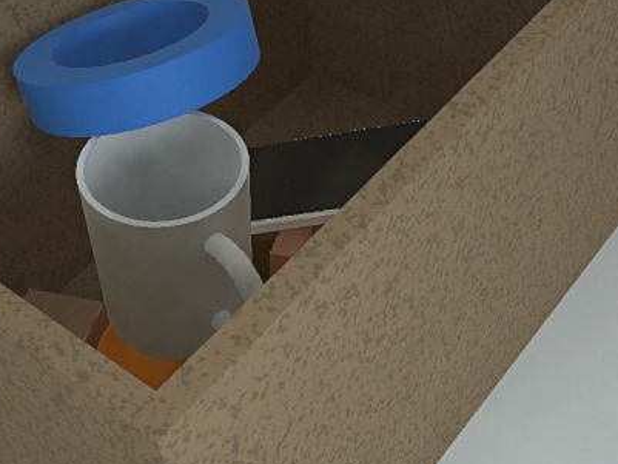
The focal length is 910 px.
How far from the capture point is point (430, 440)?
437 mm

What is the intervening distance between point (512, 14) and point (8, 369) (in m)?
0.379

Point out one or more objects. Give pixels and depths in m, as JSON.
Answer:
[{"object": "mug", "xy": [171, 259], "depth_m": 0.371}]

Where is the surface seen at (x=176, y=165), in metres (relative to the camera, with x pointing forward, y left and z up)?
(0.426, 0.062, 0.031)

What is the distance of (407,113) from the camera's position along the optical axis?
65.2 centimetres

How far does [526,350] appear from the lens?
510 millimetres

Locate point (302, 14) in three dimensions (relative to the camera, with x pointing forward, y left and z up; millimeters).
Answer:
(649, 5, 153)

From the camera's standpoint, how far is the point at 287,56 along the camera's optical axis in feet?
2.148

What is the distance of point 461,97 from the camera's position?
1.039 ft

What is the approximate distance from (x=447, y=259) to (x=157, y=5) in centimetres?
20.4

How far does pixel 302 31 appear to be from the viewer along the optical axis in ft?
2.158

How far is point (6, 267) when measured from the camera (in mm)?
512

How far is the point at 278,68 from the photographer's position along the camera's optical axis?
652 millimetres
